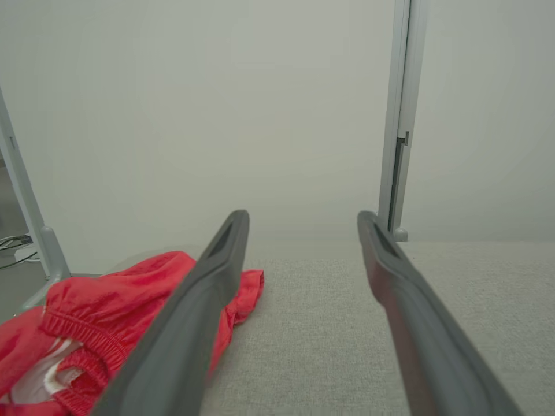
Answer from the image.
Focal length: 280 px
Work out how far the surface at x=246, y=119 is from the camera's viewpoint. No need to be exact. 27 in
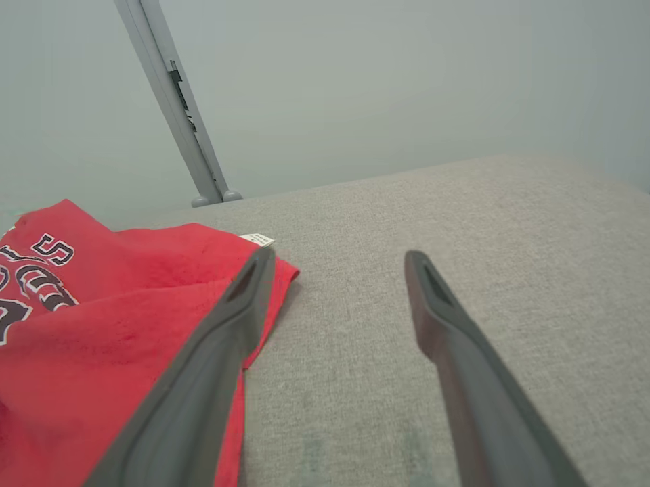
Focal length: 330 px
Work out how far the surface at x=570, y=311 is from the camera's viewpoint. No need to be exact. 8 in
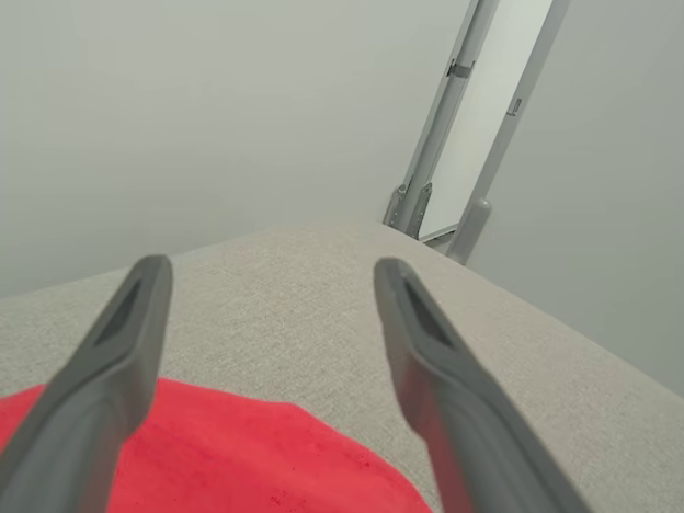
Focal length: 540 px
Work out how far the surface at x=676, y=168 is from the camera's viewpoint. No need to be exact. 41 in
